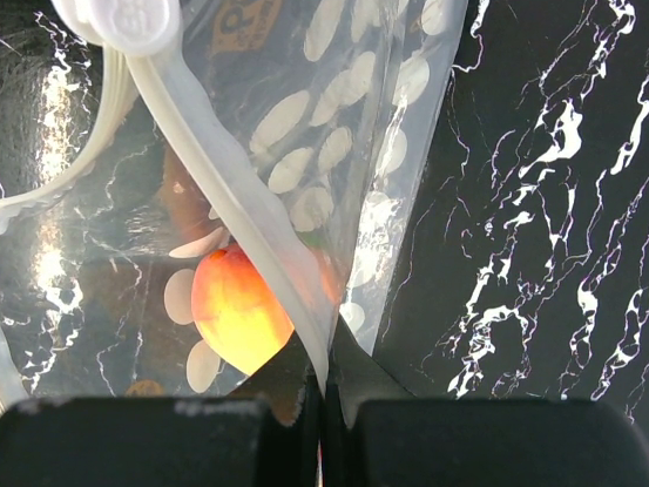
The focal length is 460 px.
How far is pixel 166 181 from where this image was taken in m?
0.276

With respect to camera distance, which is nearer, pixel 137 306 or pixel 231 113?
pixel 231 113

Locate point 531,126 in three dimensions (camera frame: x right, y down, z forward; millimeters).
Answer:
(138, -78, 307)

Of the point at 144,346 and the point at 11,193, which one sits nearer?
the point at 11,193

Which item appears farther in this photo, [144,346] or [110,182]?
[144,346]

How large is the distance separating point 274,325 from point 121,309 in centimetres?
13.9

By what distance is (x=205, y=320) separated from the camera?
22.6cm

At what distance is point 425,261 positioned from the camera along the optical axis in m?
0.328

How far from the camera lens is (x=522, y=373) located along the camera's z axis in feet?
1.255

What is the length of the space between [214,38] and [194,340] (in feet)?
0.637

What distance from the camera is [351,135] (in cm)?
28.9

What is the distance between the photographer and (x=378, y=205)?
0.308 metres

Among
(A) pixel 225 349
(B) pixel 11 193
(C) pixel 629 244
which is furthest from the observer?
(C) pixel 629 244

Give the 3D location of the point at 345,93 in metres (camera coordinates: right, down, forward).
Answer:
(0.013, -0.091, 0.281)

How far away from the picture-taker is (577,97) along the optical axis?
306 millimetres

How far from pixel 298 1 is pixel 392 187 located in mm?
123

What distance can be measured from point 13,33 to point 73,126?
0.166ft

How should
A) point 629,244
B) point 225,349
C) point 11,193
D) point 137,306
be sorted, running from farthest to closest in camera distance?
point 629,244 > point 137,306 > point 11,193 > point 225,349

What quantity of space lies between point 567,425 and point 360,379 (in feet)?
0.192

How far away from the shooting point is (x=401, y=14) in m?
0.271

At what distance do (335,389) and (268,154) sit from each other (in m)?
0.212

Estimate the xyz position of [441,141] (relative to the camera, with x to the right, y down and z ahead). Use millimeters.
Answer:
(76, -66, 300)

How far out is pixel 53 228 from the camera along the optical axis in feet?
0.905
